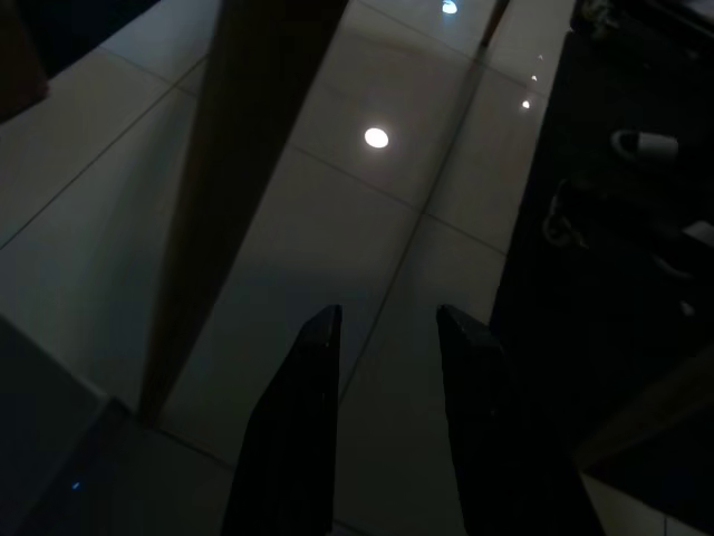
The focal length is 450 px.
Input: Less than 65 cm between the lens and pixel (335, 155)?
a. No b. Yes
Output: a
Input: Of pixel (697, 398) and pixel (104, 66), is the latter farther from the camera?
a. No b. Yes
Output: b
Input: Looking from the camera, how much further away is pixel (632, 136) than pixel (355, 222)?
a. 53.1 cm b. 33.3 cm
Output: b
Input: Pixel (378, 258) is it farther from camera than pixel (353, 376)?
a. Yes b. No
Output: a
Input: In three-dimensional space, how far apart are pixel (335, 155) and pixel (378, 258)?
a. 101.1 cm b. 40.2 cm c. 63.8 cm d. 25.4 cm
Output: d
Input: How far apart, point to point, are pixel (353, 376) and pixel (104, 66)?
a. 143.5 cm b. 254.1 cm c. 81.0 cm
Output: c
